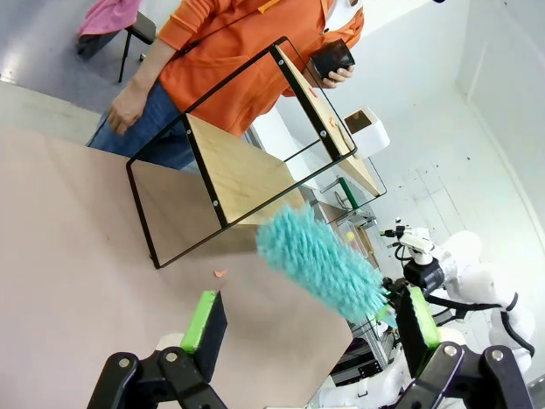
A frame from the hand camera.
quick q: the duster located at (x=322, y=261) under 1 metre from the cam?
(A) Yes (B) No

A

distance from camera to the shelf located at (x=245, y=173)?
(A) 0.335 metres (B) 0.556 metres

B

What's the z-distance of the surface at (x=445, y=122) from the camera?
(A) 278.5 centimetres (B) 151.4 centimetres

A

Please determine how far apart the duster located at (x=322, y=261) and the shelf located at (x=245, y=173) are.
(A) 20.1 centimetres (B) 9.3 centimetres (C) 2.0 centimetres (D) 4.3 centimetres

A

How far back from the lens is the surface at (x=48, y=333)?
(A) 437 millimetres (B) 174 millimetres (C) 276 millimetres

C

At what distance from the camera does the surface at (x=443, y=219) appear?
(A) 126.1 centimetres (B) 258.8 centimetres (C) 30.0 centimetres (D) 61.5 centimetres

B

